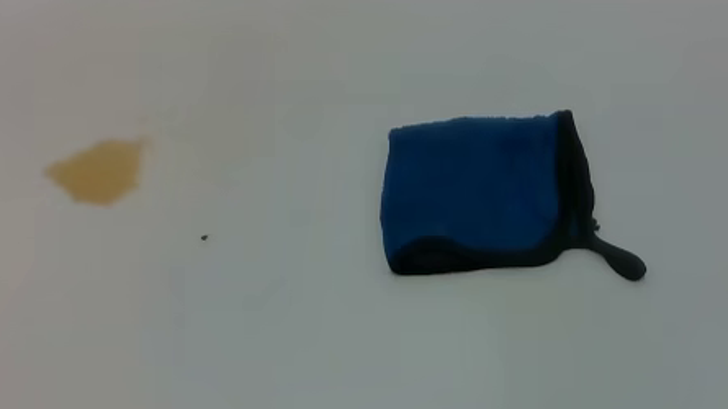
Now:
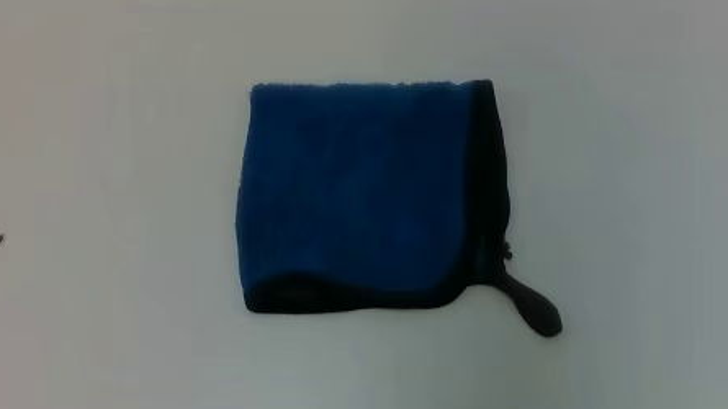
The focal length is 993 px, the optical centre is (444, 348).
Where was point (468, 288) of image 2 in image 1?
[565, 251]
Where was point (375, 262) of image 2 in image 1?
[489, 230]
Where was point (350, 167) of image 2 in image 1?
[466, 171]
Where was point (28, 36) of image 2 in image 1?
[227, 116]
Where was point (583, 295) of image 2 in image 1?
[660, 251]
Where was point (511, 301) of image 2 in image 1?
[601, 257]
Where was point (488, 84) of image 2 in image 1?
[568, 112]
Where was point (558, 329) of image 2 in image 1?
[642, 272]
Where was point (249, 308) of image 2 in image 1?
[392, 271]
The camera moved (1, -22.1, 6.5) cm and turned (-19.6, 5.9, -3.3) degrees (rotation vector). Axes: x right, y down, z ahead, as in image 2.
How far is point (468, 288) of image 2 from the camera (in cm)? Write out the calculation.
Match in image 1: (565, 251)
Lens distortion: small
Corrected for the turn = (565, 251) rotated by (19.6, -5.9, 3.3) degrees = (484, -111)
Shift in y = -111 - 288 = -399 px
Pixels from centre = -111 - 348 = -459 px
Depth = (focal length * move down - pixels from centre * move ahead) / shift = (993 * (-22.1) - (-459) * 6.5) / (-399) = (-21945.3 - (-2983.5)) / (-399) = -18961.8 / (-399) = 47.5 cm
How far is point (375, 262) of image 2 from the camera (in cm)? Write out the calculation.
Match in image 1: (489, 230)
Lens distortion: small
Corrected for the turn = (489, 230) rotated by (19.6, -5.9, 3.3) degrees = (403, -144)
Shift in y = -144 - 262 = -406 px
Pixels from centre = -144 - 348 = -492 px
Depth = (focal length * move down - pixels from centre * move ahead) / shift = (993 * (-22.1) - (-492) * 6.5) / (-406) = (-21945.3 - (-3198)) / (-406) = -18747.3 / (-406) = 46.2 cm
